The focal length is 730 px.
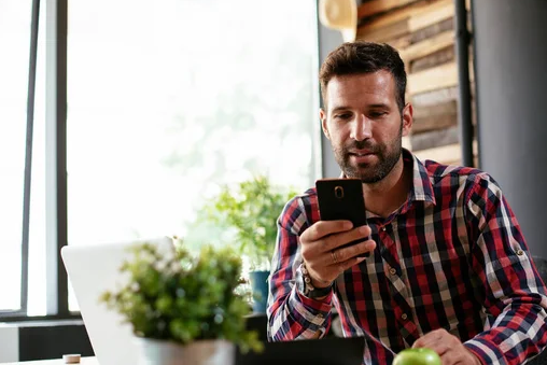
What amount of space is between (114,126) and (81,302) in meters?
2.16

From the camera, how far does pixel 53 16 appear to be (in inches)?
135

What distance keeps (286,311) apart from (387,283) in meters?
0.32

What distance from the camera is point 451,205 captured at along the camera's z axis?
197 centimetres

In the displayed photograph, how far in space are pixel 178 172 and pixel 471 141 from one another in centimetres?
159

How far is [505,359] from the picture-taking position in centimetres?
154

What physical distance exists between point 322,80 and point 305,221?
417 mm

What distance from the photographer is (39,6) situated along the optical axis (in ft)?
11.4

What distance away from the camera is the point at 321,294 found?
1790 millimetres

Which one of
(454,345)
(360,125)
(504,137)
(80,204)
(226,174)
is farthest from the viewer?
(226,174)

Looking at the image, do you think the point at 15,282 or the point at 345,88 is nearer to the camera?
the point at 345,88

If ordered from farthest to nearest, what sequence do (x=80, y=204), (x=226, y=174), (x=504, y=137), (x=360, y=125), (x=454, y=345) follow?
1. (x=226, y=174)
2. (x=80, y=204)
3. (x=504, y=137)
4. (x=360, y=125)
5. (x=454, y=345)

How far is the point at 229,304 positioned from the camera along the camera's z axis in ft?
2.69

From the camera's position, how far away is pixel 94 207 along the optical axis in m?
3.57

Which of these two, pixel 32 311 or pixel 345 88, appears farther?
pixel 32 311

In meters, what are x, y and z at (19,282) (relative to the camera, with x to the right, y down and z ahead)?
(-1.15, 0.45, 3.35)

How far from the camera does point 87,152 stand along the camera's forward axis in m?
3.60

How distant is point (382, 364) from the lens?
6.55 feet

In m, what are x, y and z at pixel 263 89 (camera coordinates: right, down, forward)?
(-0.06, -0.54, 4.30)

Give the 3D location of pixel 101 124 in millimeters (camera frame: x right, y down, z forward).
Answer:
(-852, -289, 3664)

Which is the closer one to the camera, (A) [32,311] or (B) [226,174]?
(A) [32,311]

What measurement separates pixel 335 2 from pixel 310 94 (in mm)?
652

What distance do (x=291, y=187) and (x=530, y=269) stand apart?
7.12 feet
